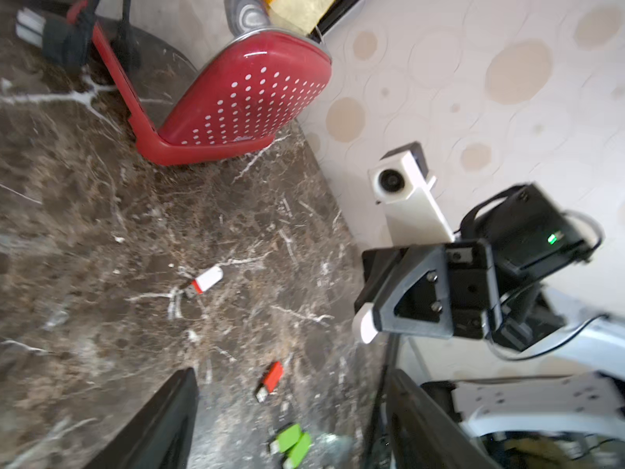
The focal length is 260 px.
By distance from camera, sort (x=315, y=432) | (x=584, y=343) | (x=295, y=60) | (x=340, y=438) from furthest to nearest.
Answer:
(x=340, y=438) > (x=315, y=432) > (x=584, y=343) > (x=295, y=60)

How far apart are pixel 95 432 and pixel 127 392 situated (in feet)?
0.10

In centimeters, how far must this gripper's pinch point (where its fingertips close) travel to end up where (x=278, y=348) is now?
30.3

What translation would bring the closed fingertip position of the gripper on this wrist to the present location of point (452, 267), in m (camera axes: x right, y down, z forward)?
(0.119, -0.026, 0.126)

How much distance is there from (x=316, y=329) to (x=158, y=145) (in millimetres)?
358

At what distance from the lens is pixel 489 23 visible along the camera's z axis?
55.6cm

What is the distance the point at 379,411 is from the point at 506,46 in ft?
2.37

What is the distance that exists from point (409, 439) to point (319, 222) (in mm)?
533

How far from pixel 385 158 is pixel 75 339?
0.29 metres

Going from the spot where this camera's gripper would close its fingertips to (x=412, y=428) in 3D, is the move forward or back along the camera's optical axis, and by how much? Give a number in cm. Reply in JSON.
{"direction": "back", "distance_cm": 1.9}

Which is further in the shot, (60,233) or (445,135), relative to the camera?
(445,135)

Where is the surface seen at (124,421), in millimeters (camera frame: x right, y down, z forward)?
(-158, 147, 205)

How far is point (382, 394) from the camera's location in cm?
58.4

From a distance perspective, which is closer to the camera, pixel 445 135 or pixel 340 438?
pixel 340 438

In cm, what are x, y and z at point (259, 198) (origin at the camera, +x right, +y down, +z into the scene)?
(-9.4, -5.8, 45.1)

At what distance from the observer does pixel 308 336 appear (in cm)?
44.1

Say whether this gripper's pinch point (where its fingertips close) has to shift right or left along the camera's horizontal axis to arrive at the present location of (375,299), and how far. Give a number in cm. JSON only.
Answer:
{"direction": "right", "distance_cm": 5.0}

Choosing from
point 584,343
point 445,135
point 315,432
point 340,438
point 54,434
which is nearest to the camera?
point 54,434

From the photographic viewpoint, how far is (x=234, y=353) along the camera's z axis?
1.030ft

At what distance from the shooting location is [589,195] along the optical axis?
58.7 centimetres

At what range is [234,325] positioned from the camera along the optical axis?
327 mm

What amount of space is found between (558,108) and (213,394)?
2.491ft

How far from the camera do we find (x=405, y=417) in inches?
3.11

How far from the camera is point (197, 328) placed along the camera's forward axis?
0.932ft

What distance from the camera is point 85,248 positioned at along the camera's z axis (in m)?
0.22

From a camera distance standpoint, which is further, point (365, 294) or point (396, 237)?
point (396, 237)

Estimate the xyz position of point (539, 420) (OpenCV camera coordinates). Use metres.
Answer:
(0.334, 0.259, 0.423)
